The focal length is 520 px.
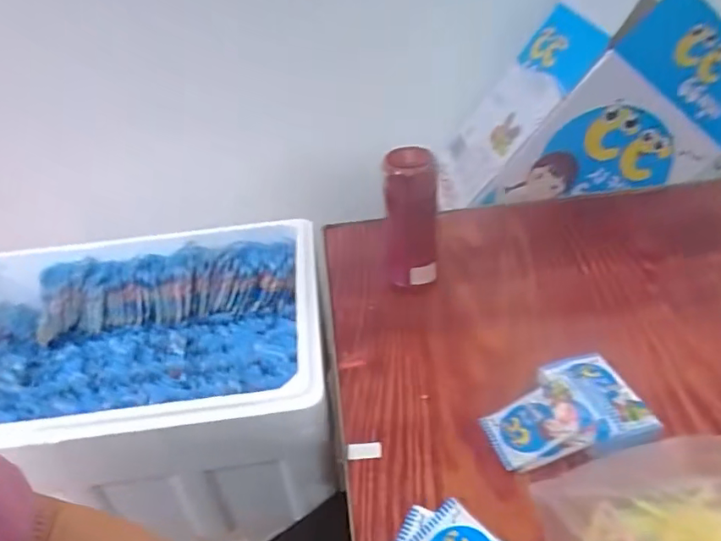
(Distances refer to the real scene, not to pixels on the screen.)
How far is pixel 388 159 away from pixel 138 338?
50.0 cm

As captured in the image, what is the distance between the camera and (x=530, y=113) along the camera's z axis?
87.9 cm

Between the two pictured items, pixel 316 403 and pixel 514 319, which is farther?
pixel 514 319

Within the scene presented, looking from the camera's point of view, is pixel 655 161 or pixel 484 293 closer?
pixel 484 293

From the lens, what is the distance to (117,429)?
54.2 cm

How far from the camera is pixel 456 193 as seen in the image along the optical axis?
3.114 feet

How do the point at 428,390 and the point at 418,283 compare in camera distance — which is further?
the point at 418,283

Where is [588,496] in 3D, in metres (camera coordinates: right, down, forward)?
(0.196, 0.194, 0.439)

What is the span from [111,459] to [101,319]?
34.7 centimetres

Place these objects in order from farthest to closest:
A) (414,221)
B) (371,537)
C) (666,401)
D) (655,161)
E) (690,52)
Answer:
(655,161) > (690,52) > (414,221) > (666,401) > (371,537)

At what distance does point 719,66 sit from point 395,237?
549mm

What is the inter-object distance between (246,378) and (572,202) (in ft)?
1.96

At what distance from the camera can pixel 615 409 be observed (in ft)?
1.61

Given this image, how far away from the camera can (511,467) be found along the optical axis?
1.567ft

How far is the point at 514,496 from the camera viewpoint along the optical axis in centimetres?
45.7

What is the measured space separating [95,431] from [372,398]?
0.948 ft

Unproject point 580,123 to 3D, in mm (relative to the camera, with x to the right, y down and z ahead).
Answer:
(337, -225, 806)

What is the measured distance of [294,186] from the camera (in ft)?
2.75

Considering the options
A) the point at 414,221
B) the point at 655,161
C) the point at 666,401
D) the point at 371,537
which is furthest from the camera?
the point at 655,161

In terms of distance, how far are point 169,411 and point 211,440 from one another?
0.05 metres

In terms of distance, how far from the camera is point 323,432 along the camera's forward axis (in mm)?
571

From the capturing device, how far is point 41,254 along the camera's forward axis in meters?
0.87

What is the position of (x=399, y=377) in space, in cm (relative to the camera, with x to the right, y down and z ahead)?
(4.3, 11.9, 57.6)
